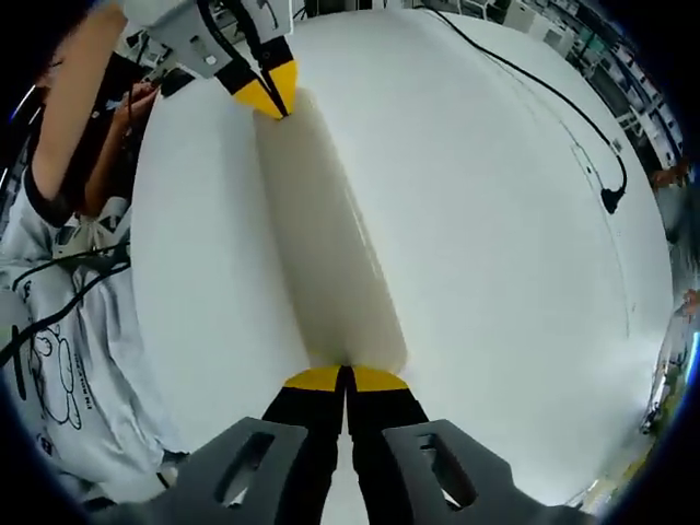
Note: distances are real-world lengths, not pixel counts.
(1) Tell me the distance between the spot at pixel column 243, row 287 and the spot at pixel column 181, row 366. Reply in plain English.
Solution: Straight line: 4.1 inches.
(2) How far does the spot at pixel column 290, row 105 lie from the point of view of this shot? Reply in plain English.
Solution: About 5.7 inches.
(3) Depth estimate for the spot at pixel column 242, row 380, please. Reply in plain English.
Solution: Estimated at 5.8 inches.
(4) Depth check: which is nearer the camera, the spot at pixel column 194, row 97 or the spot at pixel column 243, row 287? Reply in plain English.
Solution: Looks like the spot at pixel column 243, row 287.
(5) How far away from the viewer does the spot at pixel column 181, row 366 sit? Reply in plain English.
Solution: I'd estimate 5.9 inches.
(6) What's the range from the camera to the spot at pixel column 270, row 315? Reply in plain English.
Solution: About 6.1 inches.
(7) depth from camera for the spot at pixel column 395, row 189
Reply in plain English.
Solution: I'd say 6.6 inches.
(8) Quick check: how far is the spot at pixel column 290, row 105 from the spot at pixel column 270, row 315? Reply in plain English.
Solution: That's roughly 6.3 inches.
